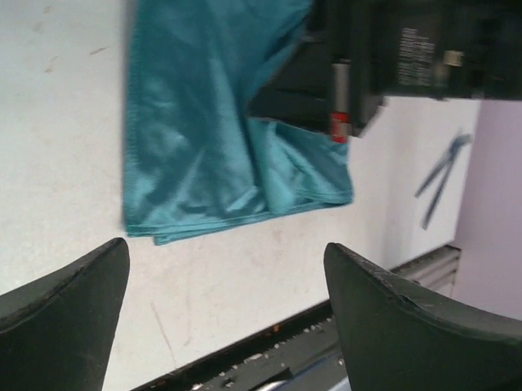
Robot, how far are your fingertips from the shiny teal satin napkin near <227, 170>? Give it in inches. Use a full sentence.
The Euclidean distance from the gripper fingertips to the shiny teal satin napkin near <227, 170> is 6.8 in.

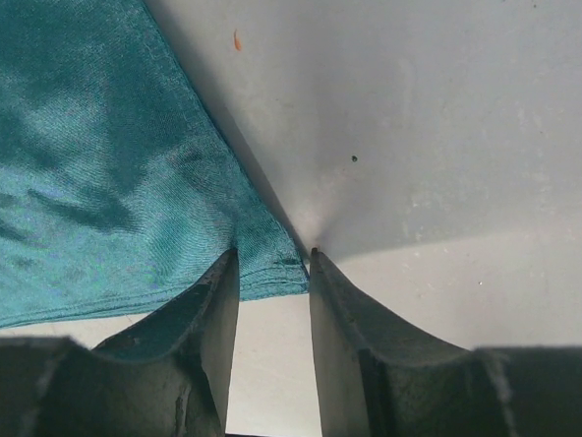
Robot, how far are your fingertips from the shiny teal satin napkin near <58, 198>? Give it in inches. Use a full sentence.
The Euclidean distance from the gripper fingertips to the shiny teal satin napkin near <58, 198> is 3.4 in.

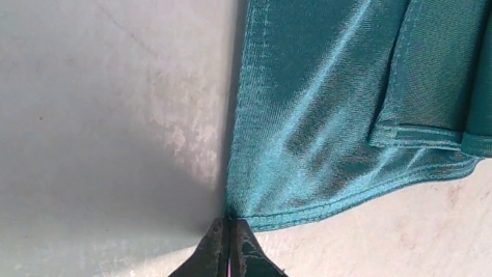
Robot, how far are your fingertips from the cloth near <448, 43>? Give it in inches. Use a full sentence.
The Euclidean distance from the gripper fingertips to the cloth near <448, 43> is 4.5 in.

